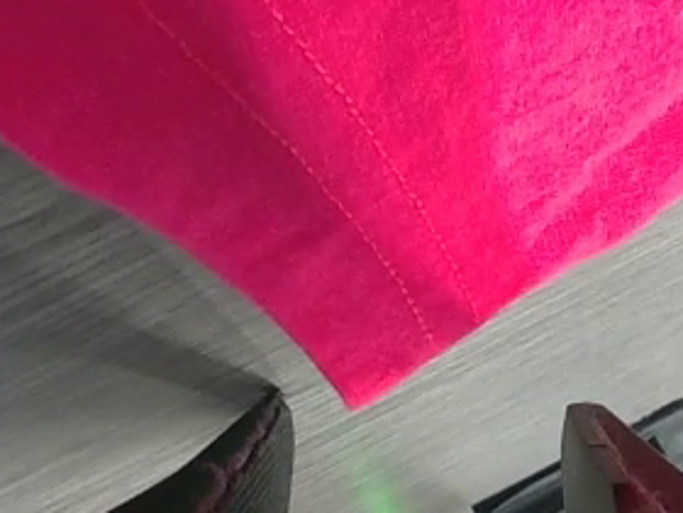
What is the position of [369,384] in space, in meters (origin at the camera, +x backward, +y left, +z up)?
(-0.143, -0.004, -0.019)

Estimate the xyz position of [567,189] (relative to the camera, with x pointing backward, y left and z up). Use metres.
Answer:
(-0.121, -0.029, 0.009)

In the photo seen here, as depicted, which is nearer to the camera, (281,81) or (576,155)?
(281,81)

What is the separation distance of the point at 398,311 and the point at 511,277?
0.056 ft

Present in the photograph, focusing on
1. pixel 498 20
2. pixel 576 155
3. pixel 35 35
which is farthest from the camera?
pixel 576 155

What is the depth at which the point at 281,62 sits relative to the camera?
0.080 m

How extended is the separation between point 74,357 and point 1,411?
0.012 metres

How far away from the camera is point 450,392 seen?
0.605 feet

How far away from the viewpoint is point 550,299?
16.4 centimetres

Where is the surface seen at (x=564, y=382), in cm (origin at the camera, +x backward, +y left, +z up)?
(-21.7, -5.2, -2.9)

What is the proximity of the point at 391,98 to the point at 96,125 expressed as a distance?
2.8cm

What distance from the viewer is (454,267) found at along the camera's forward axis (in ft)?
0.409

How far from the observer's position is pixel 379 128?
94 millimetres

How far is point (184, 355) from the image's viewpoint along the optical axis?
0.406 ft

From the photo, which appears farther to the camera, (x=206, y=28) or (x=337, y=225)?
(x=337, y=225)

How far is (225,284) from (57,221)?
2.7 cm

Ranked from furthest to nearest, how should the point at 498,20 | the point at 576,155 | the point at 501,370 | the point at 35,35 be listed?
1. the point at 501,370
2. the point at 576,155
3. the point at 498,20
4. the point at 35,35

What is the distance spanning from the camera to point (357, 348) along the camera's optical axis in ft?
0.434

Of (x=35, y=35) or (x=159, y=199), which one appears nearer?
(x=35, y=35)

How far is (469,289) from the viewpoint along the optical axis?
13.1 centimetres

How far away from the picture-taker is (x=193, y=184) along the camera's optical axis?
0.294 feet

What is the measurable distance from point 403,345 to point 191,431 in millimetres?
35

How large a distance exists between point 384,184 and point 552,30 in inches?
0.93
